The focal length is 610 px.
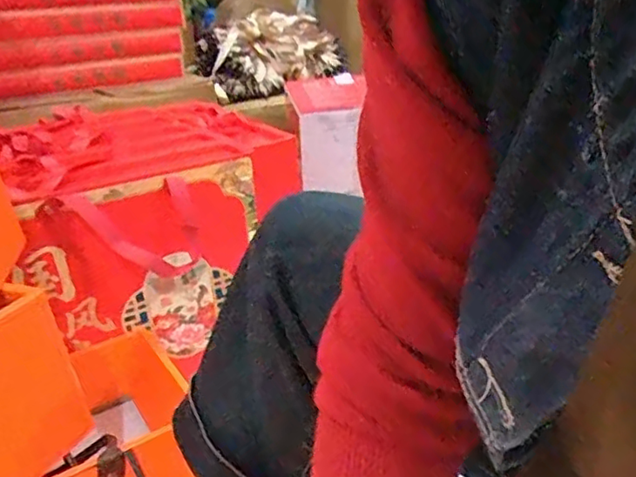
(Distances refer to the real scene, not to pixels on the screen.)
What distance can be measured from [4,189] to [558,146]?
68.2 cm

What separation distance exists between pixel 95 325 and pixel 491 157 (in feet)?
2.473

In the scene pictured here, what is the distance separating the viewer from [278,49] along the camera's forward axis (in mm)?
1553

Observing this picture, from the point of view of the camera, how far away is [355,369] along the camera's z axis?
1.069 ft

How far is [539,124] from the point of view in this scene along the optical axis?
0.260m

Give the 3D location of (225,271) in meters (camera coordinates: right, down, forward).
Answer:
(-0.148, 0.052, 0.973)

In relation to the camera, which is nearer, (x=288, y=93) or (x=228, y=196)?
(x=228, y=196)

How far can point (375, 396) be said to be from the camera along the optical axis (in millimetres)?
319

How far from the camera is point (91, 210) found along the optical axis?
814 mm

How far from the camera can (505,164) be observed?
26.7 centimetres

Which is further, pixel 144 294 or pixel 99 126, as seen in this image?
pixel 99 126

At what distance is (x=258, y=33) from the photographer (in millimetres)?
1543

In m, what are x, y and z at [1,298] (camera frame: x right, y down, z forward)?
(-0.302, 0.058, 0.586)

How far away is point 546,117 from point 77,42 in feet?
4.420

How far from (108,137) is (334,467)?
0.849 m

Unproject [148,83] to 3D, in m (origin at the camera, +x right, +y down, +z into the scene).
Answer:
(-0.366, -0.336, 1.326)

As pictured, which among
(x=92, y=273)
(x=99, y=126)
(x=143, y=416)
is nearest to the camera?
(x=92, y=273)

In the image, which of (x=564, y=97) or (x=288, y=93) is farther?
(x=288, y=93)

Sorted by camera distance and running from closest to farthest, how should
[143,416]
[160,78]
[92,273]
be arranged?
[92,273]
[143,416]
[160,78]

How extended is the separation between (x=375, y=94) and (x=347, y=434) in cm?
18.5

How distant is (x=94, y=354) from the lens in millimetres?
894

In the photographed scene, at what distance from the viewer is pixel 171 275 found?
92.1cm

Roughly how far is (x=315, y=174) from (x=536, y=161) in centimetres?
95.0
